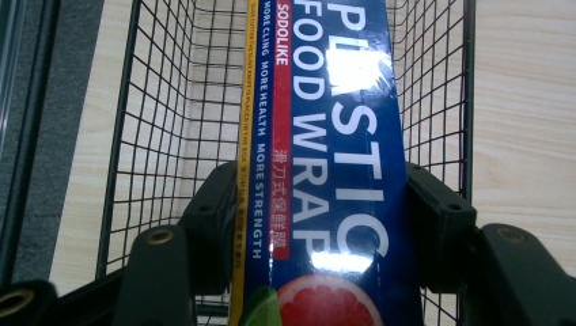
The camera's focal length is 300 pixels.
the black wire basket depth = 20.0cm
